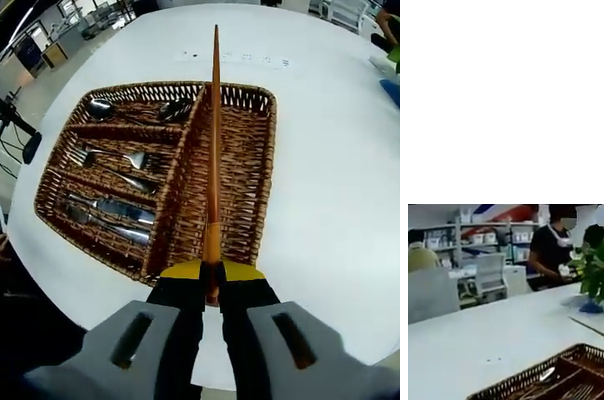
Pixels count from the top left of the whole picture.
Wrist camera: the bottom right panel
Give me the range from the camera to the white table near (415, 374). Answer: 1.8 feet
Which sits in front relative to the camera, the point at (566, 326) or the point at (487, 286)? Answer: The point at (566, 326)
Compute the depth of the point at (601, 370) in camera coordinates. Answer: 1.6 feet
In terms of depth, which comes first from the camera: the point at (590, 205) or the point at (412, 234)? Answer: The point at (412, 234)
